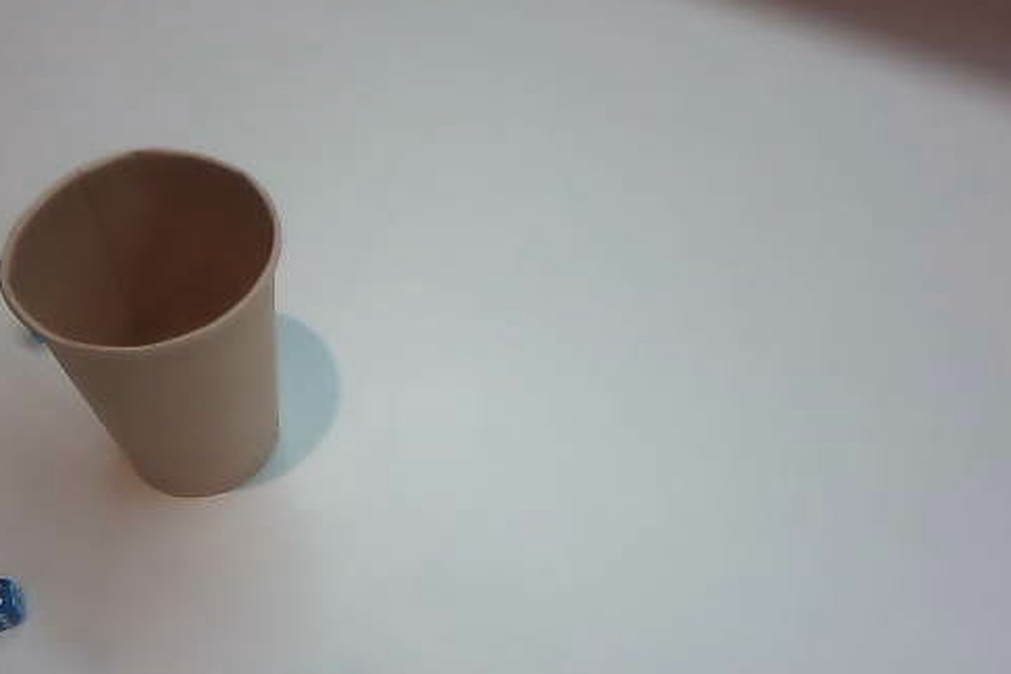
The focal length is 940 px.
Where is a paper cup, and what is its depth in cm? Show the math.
Position in the image: (138, 265)
Edges: (77, 173), (275, 428)
Size in the image = √((275 - 77)² + (428 - 173)²) = 323 px
True size ≈ 10.0 cm
Distance = focal length × true size / size in the image = 940 × 10.0 / 323 = 29.1 cm
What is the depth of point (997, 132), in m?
0.440
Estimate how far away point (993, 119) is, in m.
0.447
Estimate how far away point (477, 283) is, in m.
0.378
